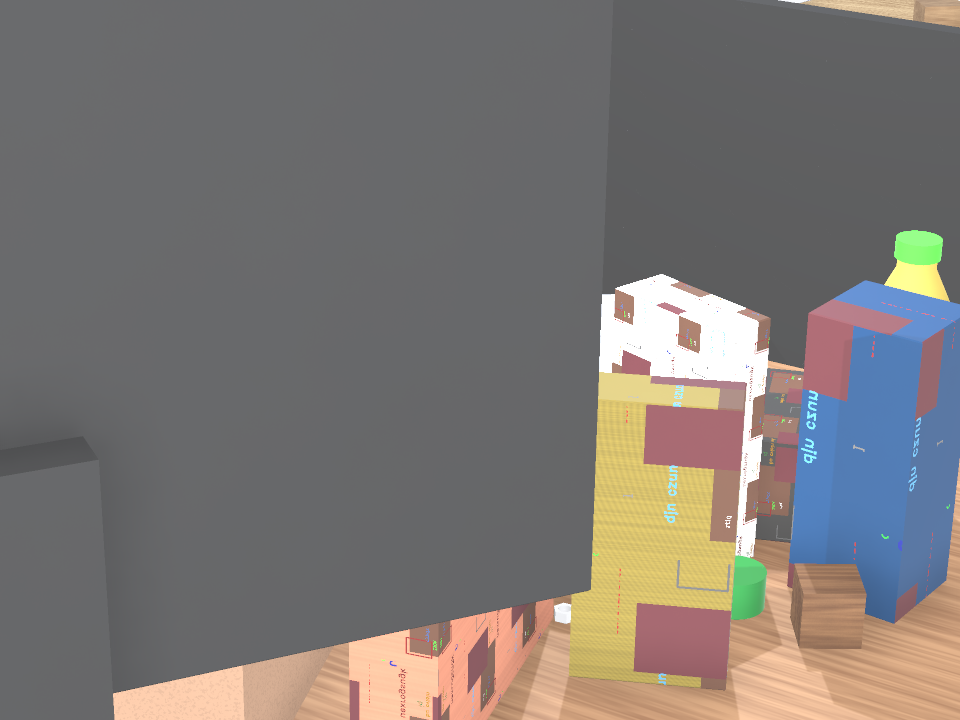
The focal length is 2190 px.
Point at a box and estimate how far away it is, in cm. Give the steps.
Pixel: (879, 443)
Edge pixels: (866, 613), (891, 287)
Size in the image = √((891 - 866)² + (613 - 287)²) = 327 px
Physical size ≈ 20.3 cm
Distance from the camera = focal length · physical size / size in the image = 2190 · 20.3 / 327 = 136.0 cm
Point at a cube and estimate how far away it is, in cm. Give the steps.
Pixel: (828, 606)
Edge pixels: (828, 564), (828, 648)
Size in the image = 648 - 564 = 84 px
Physical size ≈ 5.1 cm
Distance from the camera = focal length · physical size / size in the image = 2190 · 5.1 / 84 = 133.0 cm
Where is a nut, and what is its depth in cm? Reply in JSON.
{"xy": [562, 613], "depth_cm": 134.3}
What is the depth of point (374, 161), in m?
0.940
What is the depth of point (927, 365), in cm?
128.9
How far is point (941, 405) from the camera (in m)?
1.322
